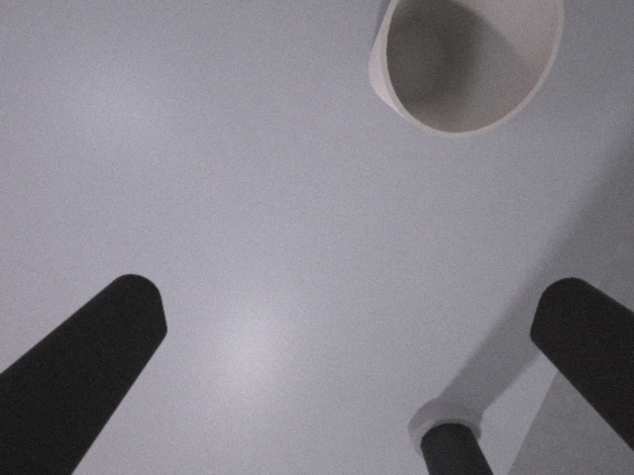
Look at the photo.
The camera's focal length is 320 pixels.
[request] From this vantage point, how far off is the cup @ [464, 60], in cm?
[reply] That's 22.6 cm.
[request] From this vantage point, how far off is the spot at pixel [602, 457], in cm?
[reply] That's 151.0 cm.
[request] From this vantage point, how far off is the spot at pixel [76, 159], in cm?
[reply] That's 27.7 cm.
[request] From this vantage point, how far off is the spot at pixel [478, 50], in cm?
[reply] That's 21.0 cm.
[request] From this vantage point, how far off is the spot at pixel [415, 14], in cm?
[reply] That's 22.4 cm.
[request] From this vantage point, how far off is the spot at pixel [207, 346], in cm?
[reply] That's 36.2 cm.
